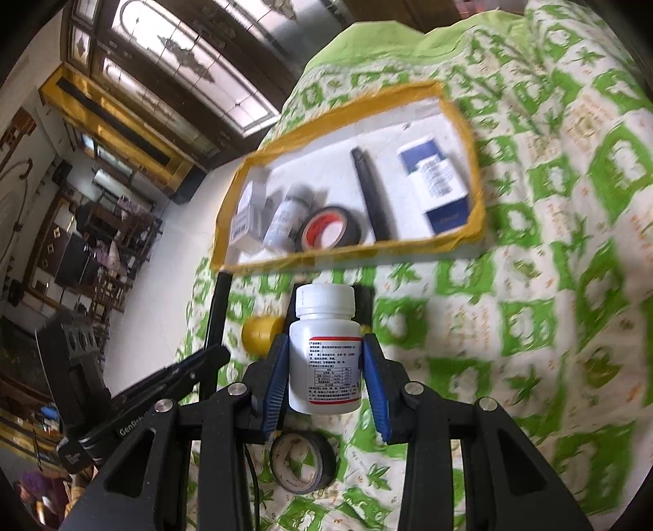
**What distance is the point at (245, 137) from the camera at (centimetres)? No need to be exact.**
176

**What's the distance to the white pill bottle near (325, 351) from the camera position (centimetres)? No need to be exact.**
10

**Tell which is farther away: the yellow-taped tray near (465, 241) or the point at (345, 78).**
point at (345, 78)

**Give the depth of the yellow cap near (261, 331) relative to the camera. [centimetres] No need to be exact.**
20

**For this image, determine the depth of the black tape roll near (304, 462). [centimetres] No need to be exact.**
17

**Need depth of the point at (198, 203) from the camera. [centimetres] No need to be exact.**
219

